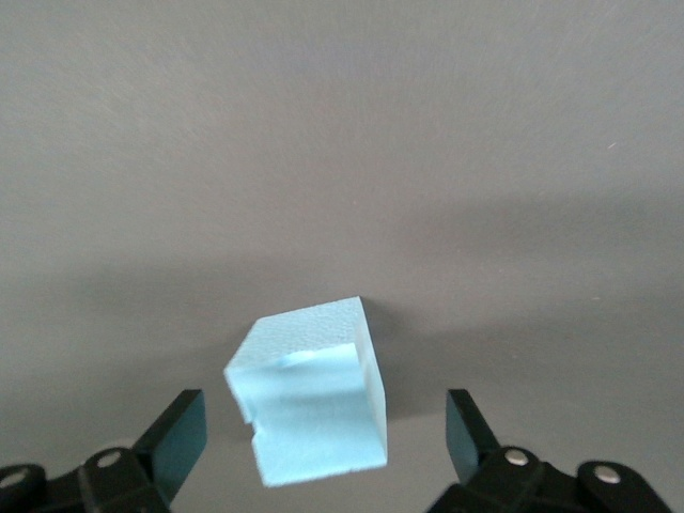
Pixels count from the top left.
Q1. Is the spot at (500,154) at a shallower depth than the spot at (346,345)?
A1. no

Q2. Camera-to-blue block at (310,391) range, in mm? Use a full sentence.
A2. The blue block at (310,391) lies at roughly 174 millimetres from the camera.

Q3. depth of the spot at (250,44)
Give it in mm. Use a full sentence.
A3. The spot at (250,44) sits 199 millimetres from the camera.

